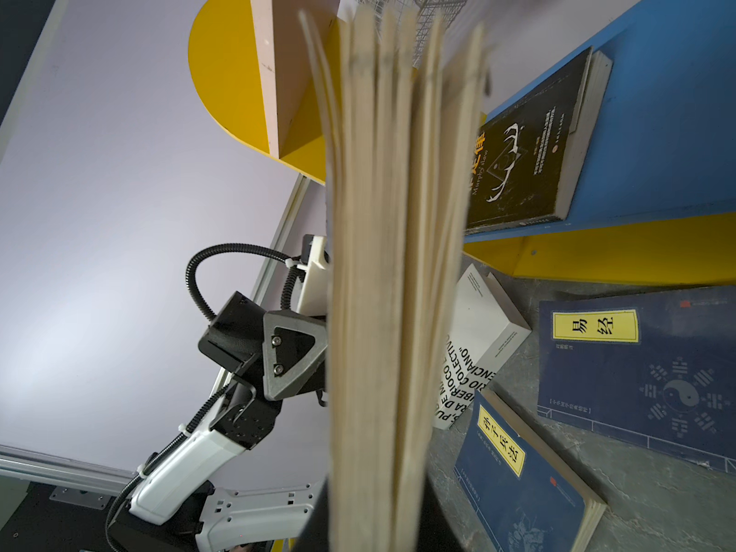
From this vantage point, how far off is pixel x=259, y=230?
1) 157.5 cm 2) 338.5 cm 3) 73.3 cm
3
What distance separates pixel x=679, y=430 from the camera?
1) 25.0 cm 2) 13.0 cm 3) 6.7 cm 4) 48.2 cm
1
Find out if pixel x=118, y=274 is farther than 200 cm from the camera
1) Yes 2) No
2
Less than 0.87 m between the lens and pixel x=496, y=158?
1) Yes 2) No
1
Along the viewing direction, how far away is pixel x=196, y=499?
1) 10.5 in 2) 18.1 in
2
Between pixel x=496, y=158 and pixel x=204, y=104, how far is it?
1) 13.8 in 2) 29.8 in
1
